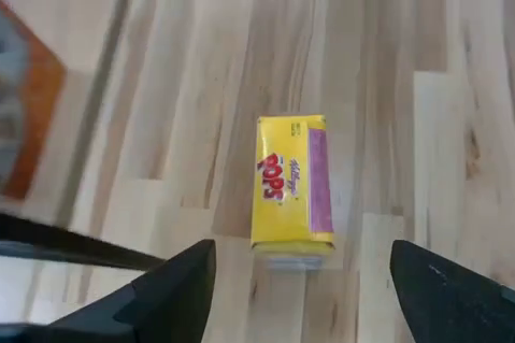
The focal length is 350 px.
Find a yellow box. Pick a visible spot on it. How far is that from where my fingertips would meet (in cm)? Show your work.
Where the fingertips would meet: pixel (308, 257), depth ≈ 11.0 cm
Yellow box: pixel (291, 234), depth ≈ 17.0 cm
Ahead = object depth − fingertip depth = 17.0 − 11.0 = 6.0 cm
Right of the fingertips ≈ -0.3 cm
Down from the fingertips ≈ -0.1 cm
Total distance = √(ahead² + right² + down²) = √(6.0² + (-0.3)² + (-0.1)²) = 6.0 cm
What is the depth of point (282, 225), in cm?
17.1
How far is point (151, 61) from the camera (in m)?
0.351
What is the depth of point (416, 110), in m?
0.325
